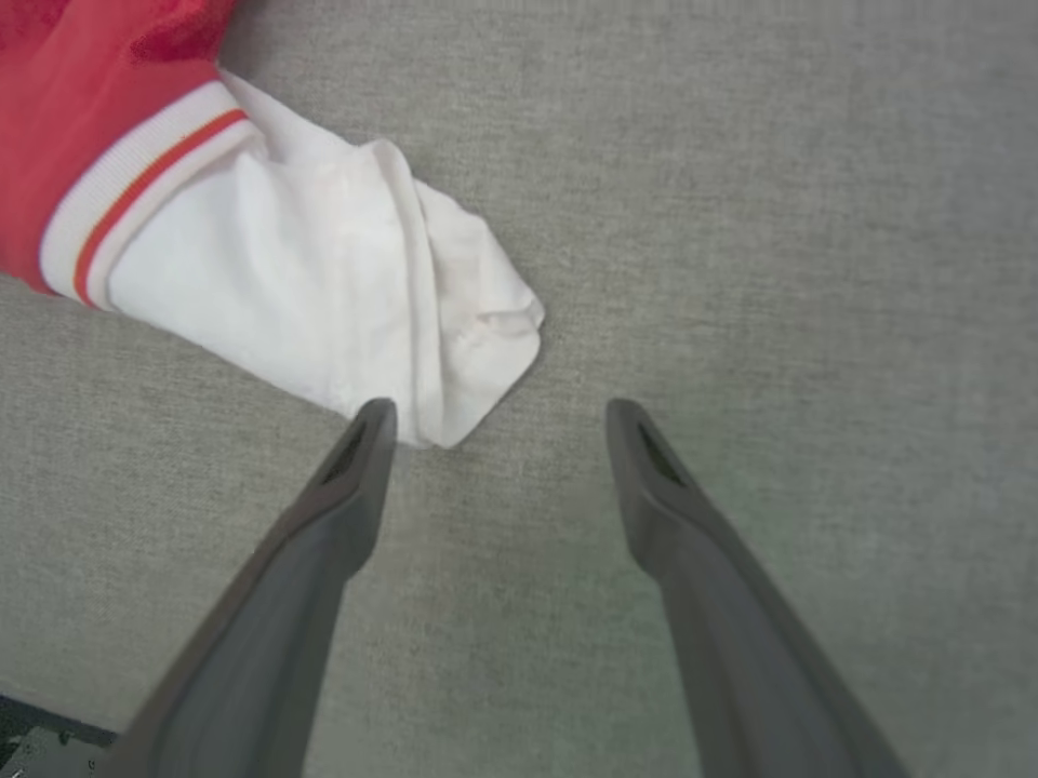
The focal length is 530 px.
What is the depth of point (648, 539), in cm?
8.5
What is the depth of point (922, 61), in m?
0.13
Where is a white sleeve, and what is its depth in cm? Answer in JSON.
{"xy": [306, 263], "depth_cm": 12.2}
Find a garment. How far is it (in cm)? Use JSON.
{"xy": [37, 147], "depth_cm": 12.1}
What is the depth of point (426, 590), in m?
0.14
